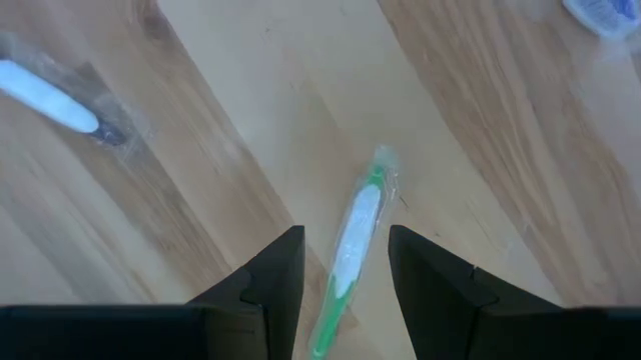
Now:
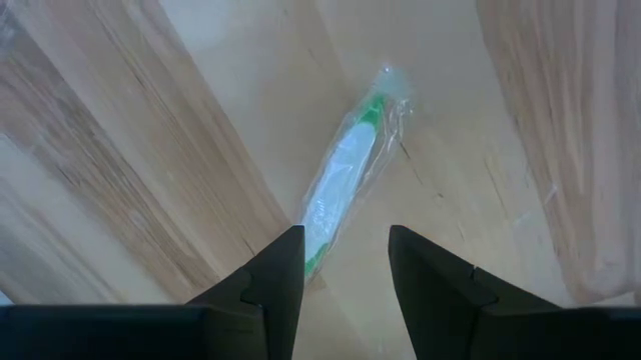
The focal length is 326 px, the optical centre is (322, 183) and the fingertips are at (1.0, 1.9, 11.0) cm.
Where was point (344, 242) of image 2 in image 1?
[368, 280]
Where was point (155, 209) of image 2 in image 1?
[221, 263]
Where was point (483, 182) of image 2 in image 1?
[469, 222]
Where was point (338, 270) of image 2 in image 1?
[367, 310]
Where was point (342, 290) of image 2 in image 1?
[372, 327]
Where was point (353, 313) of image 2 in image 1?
[384, 348]
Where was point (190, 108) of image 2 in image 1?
[248, 185]
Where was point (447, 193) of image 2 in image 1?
[442, 233]
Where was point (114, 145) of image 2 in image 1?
[196, 217]
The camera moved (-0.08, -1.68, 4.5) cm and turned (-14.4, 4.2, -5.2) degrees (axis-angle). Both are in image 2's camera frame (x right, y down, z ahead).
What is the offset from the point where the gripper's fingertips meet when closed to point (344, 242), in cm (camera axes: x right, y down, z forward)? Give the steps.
Same point in image 1: (368, 280)
Lens distortion: small
With the camera's turn undone = (368, 280) rotated by (14.4, -4.2, 5.2) degrees = (337, 198)
Disparity in y = 198 - 242 = -44 px
Pixels from centre = 198 - 183 = 15 px
Depth = (focal length * move down - pixels from centre * move ahead) / disparity = (326 * (-1.68) - 15 * 4.5) / (-44) = (-547.68 - 67.5) / (-44) = -615.18 / (-44) = 14.0 cm
Right of the camera = (x - centre x) * depth / focal length = (344 - 322) * 14.0 / 326 = 0.9 cm
Down from the camera = (y - centre y) * depth / focal length = (242 - 183) * 14.0 / 326 = 2.5 cm
From the fingertips = (right, down, depth) - fingertips = (0.9, 2.5, 14.0) - (1.0, 1.9, 11.0) = (-0.1, 0.6, 3.0) cm
Between the fingers? no
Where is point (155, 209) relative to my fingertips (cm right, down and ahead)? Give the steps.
Same point in image 1: (221, 263)
Lens distortion: small
With the camera's turn undone = (221, 263) rotated by (14.4, -4.2, 5.2) degrees = (194, 170)
Disparity in x = 194 - 155 = 39 px
Pixels from centre = 194 - 322 = -128 px
Depth = (focal length * move right - pixels from centre * move ahead) / disparity = (326 * (-0.08) - (-128) * 4.5) / 39 = (-26.08 - (-576)) / 39 = 549.92 / 39 = 14.1 cm
Right of the camera = (x - centre x) * depth / focal length = (155 - 322) * 14.1 / 326 = -7.2 cm
Down from the camera = (y - centre y) * depth / focal length = (209 - 183) * 14.1 / 326 = 1.1 cm
From the fingertips = (right, down, depth) - fingertips = (-7.2, 1.1, 14.1) - (1.0, 1.9, 11.0) = (-8.2, -0.8, 3.1) cm
Between the fingers? no
